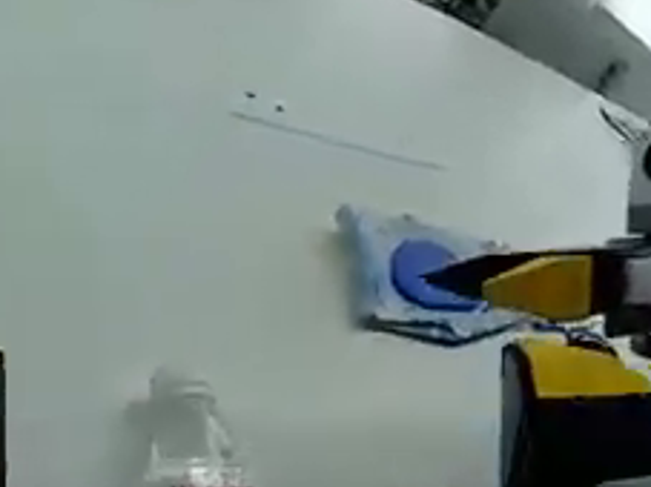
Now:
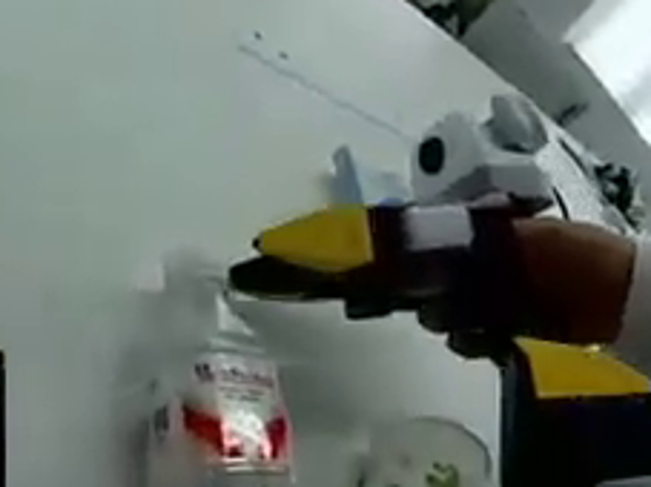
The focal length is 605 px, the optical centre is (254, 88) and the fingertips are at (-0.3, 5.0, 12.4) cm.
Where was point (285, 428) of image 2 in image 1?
out of view
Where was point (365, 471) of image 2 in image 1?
out of view
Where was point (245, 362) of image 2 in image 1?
[222, 476]
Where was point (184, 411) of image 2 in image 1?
out of view
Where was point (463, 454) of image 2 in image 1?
out of view
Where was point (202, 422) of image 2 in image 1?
out of view
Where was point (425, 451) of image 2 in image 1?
out of view
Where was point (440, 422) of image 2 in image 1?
out of view
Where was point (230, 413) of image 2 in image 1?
out of view
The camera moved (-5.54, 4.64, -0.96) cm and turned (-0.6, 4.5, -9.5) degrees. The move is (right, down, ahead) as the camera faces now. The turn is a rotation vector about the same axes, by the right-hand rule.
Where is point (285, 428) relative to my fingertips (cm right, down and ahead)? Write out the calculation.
Match in image 1: out of view, so can't triangulate
Estimated depth ≈ 21.6 cm
Right of the camera ≈ 1.3 cm
Down from the camera ≈ 13.7 cm
Offset = (right, down, depth) - fingertips = (1.3, 13.7, 21.6) - (-0.3, 5.0, 12.4) = (1.6, 8.7, 9.2) cm
Is that point where the fingertips would close? no
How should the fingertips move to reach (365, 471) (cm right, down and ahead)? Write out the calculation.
Match in image 1: out of view, so can't triangulate
Estimated depth ≈ 27.7 cm
Right of the camera ≈ 6.1 cm
Down from the camera ≈ 20.8 cm
Offset = (right, down, depth) - fingertips = (6.1, 20.8, 27.7) - (-0.3, 5.0, 12.4) = (6.4, 15.8, 15.3) cm
Is that point where the fingertips would close? no
